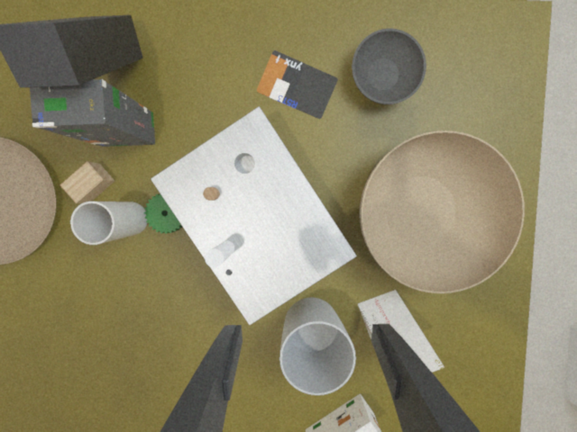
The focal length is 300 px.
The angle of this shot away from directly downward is 3 degrees.
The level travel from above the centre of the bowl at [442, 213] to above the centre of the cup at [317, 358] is 19 centimeters.
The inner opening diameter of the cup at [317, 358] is 7 centimeters.
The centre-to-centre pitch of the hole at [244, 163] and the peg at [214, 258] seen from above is 9 centimeters.
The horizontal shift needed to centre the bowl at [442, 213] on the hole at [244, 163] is 21 centimeters.
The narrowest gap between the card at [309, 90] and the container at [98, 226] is 20 centimeters.
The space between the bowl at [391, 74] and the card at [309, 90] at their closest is 2 centimeters.
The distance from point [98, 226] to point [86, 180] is 6 centimeters.
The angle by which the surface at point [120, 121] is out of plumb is 0 degrees.
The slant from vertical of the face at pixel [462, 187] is 58 degrees.
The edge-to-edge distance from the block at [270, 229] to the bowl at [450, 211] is 2 centimeters.
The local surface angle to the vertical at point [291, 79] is 90 degrees.
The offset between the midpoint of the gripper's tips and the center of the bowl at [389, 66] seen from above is 24 centimeters.
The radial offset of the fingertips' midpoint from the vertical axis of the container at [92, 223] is 21 centimeters.
